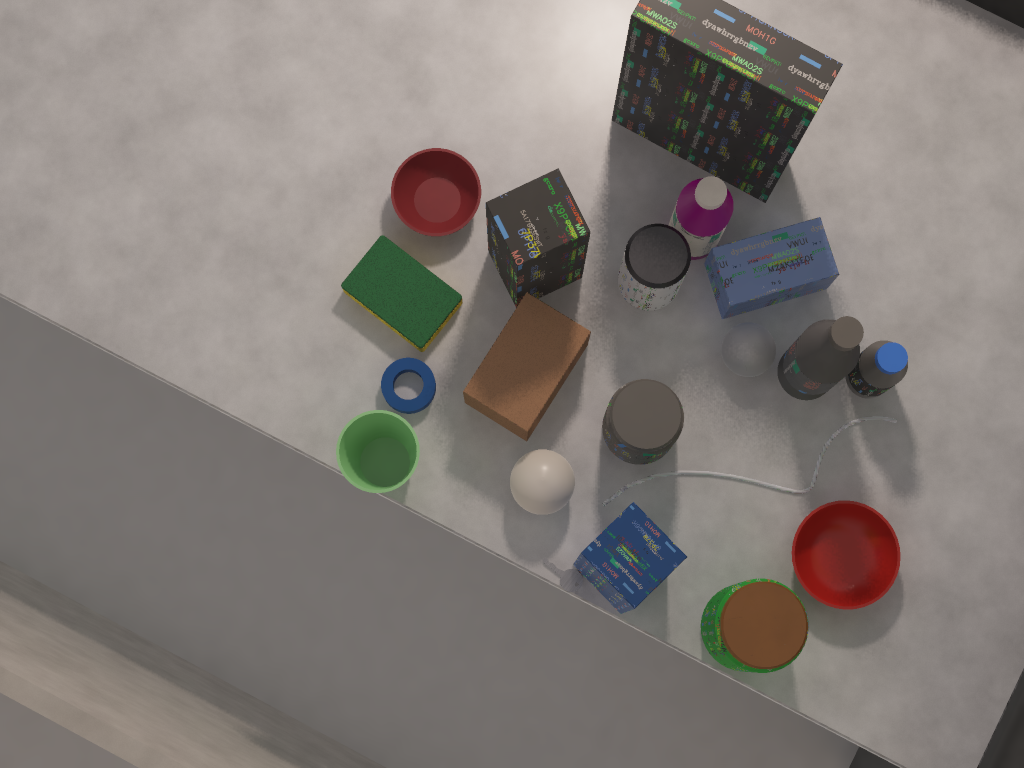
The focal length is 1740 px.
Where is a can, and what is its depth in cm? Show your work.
Position in the image: (653, 266)
Edge pixels: (623, 257), (684, 277)
Apparent span = √((684 − 623)² + (277 − 257)²) = 64 px
True span ≈ 6.3 cm
Distance = focal length × true span / apparent span = 1740 × 6.3 / 64 = 171.3 cm
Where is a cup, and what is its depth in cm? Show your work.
Position in the image: (377, 451)
Edge pixels: (348, 480), (406, 422)
Apparent span = √((406 − 348)² + (480 − 422)²) = 82 px
True span ≈ 8.2 cm
Distance = focal length × true span / apparent span = 1740 × 8.2 / 82 = 174.0 cm
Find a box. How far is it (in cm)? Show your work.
Position in the image: (526, 366)
Edge pixels: (493, 419), (559, 313)
Apparent span = √((559 − 493)² + (419 − 313)²) = 125 px
True span ≈ 12.6 cm
Distance = focal length × true span / apparent span = 1740 × 12.6 / 125 = 175.4 cm
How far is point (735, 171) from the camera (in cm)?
181.6
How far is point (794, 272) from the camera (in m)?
1.777
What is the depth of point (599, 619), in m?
2.442
